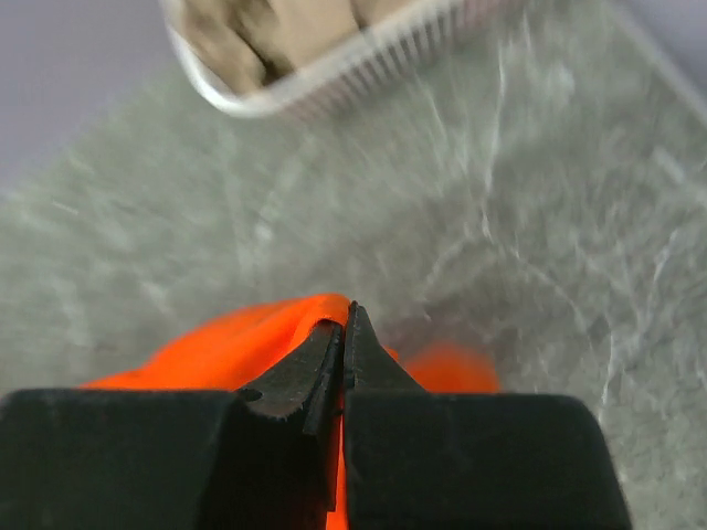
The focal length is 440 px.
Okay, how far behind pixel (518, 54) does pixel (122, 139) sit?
Approximately 14.6 centimetres
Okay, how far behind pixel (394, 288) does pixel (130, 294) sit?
Approximately 9.9 centimetres
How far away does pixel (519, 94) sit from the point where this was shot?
Approximately 37.5 centimetres
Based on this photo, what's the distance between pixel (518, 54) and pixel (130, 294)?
Approximately 46.5 centimetres
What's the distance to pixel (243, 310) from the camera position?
Approximately 43.0 centimetres
